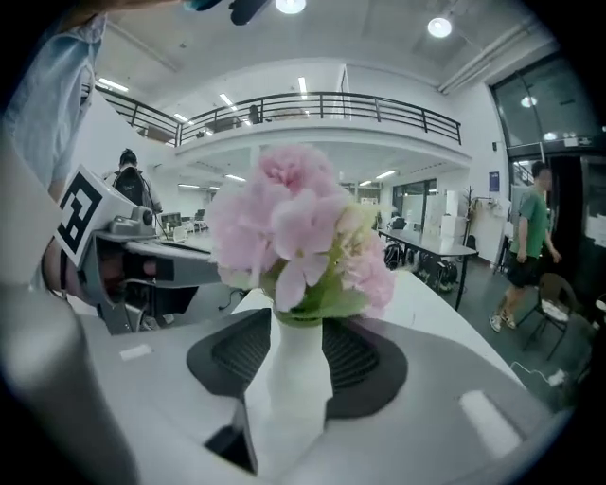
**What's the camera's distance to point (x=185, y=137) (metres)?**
2.87 m

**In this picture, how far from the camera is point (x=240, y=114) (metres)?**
2.67 m

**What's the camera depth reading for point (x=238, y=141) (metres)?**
2.57 m

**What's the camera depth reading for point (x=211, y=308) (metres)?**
1.32 m

